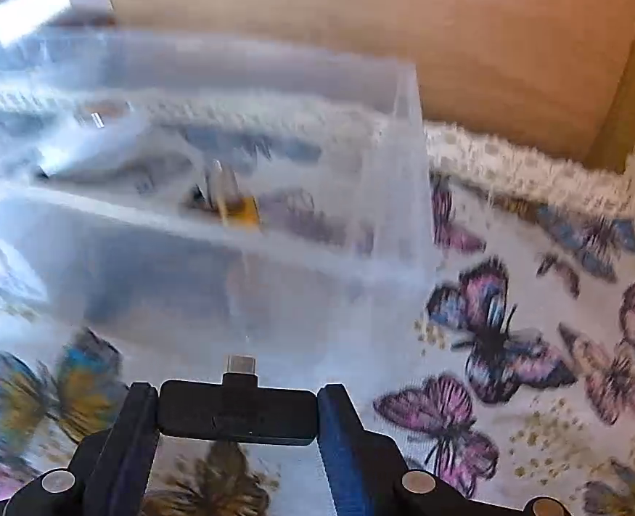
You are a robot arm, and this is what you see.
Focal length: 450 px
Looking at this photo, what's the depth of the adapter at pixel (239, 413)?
0.114 m
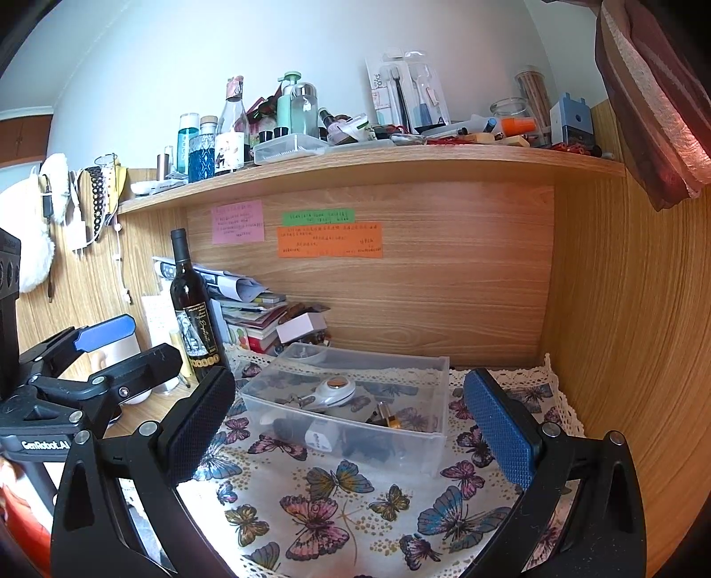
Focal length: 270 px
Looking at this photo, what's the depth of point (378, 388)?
0.437 m
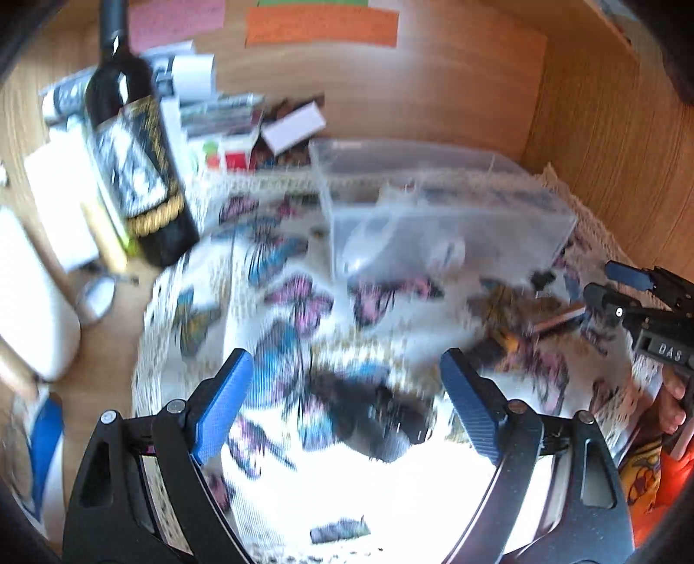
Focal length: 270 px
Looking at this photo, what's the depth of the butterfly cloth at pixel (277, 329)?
0.180 m
